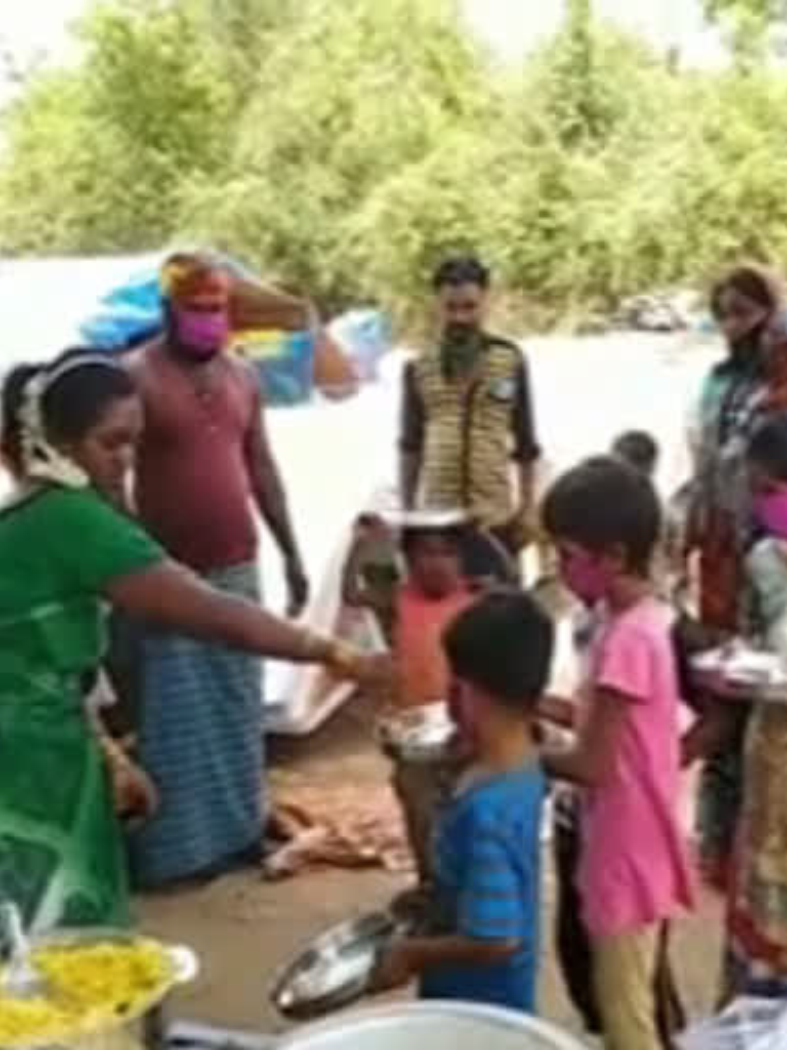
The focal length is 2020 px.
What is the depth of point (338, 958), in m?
2.293
